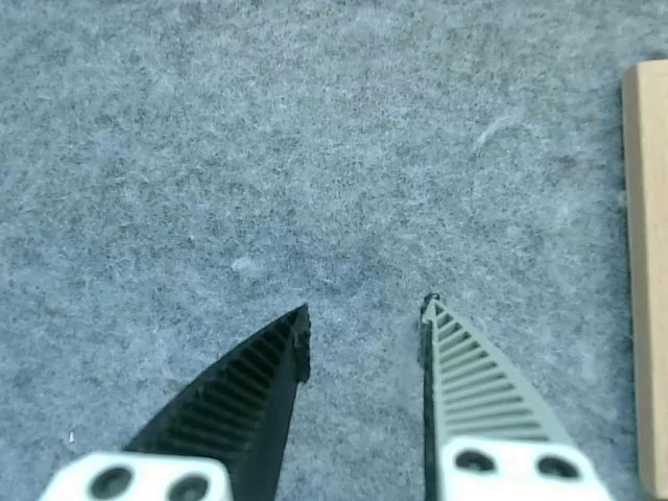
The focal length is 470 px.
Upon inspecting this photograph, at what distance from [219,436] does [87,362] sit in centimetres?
9.2

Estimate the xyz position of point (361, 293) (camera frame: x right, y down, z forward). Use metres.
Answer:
(0.009, 0.013, 0.145)

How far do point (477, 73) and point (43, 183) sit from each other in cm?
14.3

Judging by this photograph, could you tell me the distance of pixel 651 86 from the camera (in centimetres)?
12.9

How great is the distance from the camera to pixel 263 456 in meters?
0.092

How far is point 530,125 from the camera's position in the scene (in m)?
0.140

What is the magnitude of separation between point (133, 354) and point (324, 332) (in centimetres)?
6.2

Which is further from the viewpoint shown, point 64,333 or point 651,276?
point 64,333

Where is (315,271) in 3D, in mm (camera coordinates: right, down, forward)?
(-6, 6, 146)

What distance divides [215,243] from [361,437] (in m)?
0.075

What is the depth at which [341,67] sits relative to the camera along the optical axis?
0.477 feet

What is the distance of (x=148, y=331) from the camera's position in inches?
5.96

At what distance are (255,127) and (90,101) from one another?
5.6 centimetres

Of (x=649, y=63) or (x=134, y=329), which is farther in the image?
(x=134, y=329)

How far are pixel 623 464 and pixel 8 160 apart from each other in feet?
0.706

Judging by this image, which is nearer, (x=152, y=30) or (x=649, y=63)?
(x=649, y=63)

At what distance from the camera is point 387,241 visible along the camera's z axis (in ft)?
0.474

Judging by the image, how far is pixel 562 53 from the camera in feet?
0.457

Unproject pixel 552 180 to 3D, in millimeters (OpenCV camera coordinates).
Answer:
(65, -21, 140)

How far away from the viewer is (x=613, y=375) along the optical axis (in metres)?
0.138

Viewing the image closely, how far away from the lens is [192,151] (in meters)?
0.150
